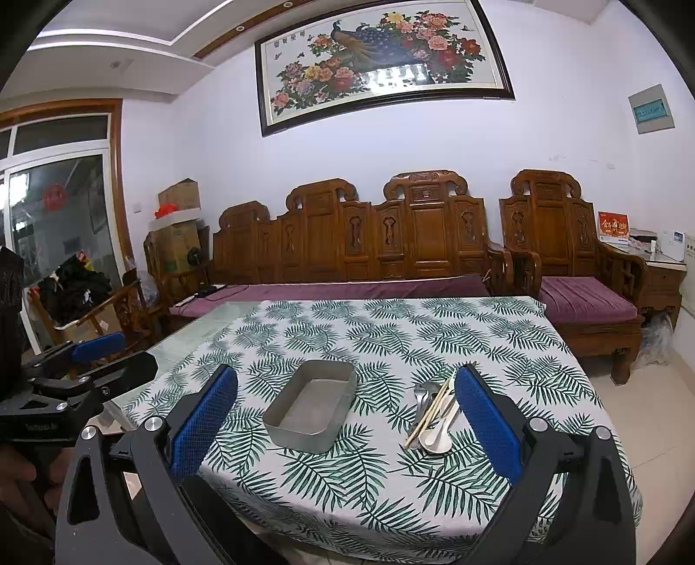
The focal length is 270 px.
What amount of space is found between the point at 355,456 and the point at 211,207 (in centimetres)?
238.9

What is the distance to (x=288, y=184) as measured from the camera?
1.826 m

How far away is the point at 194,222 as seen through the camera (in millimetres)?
2067

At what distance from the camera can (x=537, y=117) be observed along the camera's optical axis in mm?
1092

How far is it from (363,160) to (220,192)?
130.1 centimetres

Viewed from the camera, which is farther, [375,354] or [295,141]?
[295,141]

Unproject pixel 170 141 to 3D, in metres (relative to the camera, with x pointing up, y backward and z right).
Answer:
(1.573, -2.007, -1.821)

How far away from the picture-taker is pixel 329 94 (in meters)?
1.491

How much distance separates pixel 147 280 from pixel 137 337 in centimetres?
81.8

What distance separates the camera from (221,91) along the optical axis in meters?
1.715

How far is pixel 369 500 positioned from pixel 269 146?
2.134 m

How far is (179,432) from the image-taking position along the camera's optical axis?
2.75 inches

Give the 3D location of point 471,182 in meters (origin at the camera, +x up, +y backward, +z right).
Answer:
(0.678, -1.415, 0.775)

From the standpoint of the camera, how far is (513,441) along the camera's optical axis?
6.5cm

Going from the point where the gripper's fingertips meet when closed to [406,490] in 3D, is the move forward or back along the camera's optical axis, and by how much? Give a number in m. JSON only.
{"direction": "forward", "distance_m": 0.169}

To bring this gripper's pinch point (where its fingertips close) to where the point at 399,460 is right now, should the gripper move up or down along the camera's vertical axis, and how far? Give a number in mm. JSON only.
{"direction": "down", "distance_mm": 224}

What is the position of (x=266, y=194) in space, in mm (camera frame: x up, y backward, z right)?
(766, -1908, -612)

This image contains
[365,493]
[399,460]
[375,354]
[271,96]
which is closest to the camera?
[365,493]

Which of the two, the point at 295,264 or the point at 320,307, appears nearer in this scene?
the point at 320,307

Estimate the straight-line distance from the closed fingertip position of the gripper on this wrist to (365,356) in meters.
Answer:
0.553

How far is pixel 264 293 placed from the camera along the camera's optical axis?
5.672ft

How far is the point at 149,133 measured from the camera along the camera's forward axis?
1.760m

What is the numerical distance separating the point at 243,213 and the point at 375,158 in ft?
3.683

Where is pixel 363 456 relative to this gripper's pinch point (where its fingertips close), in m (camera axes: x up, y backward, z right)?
(-0.226, -0.245, 0.028)

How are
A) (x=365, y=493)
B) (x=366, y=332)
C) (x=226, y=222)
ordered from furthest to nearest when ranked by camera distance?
1. (x=226, y=222)
2. (x=366, y=332)
3. (x=365, y=493)

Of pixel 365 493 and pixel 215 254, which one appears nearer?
pixel 365 493

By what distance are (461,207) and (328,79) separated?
1284mm
